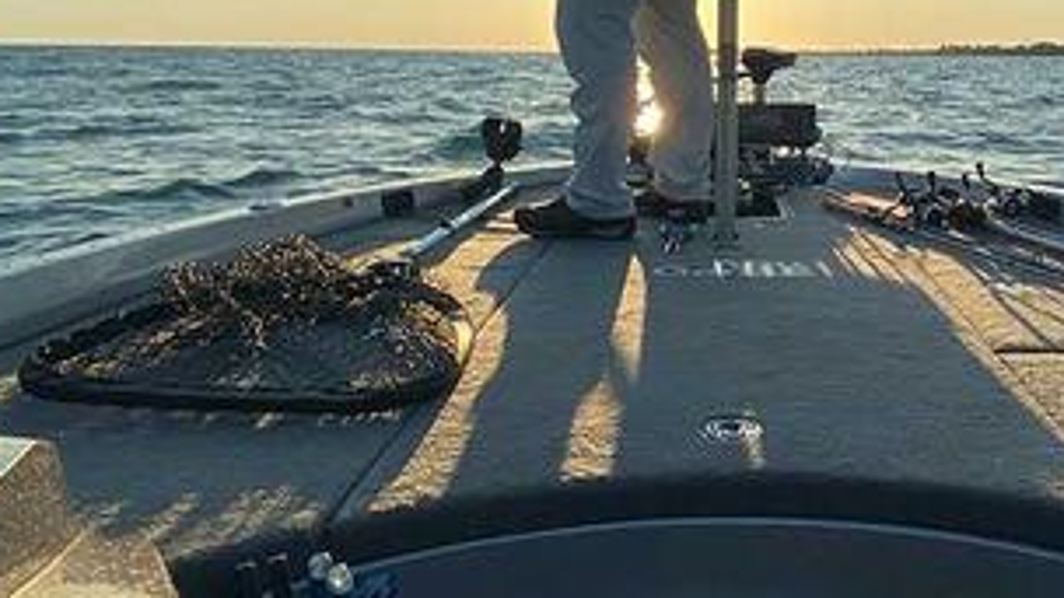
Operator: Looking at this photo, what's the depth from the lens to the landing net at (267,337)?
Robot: approximately 2.44 metres
